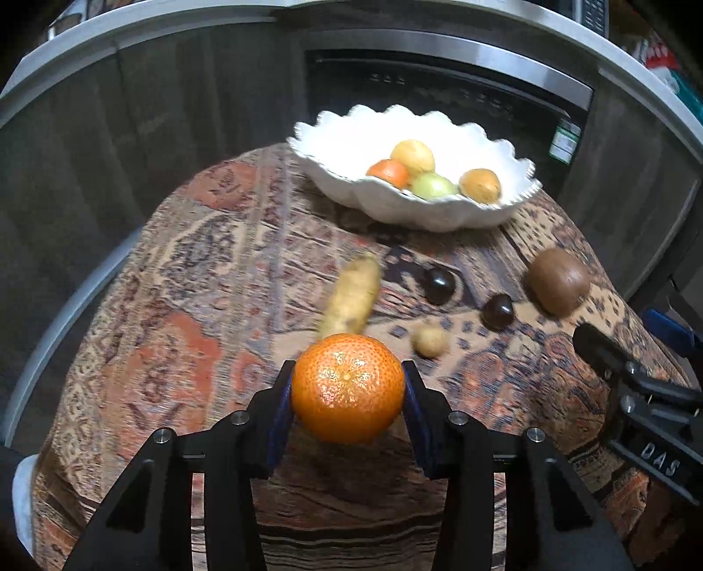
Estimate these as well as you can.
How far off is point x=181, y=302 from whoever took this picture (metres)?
0.195 m
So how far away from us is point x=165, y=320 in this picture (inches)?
7.2 in
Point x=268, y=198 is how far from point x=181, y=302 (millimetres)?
162 mm
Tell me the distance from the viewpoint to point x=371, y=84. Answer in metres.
0.430 m
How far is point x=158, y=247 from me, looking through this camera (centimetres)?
24.0 cm
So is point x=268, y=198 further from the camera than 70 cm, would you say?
No
